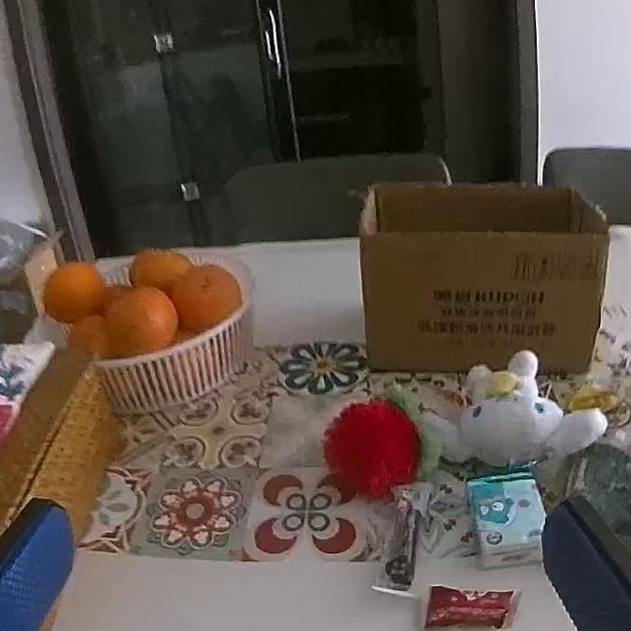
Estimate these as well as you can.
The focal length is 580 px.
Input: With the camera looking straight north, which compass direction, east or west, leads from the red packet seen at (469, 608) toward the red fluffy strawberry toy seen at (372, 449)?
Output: west
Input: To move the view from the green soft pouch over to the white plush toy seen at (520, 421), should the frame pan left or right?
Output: left
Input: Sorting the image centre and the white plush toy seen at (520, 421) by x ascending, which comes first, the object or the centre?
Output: the centre
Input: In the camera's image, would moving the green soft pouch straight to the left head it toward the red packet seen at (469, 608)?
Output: yes
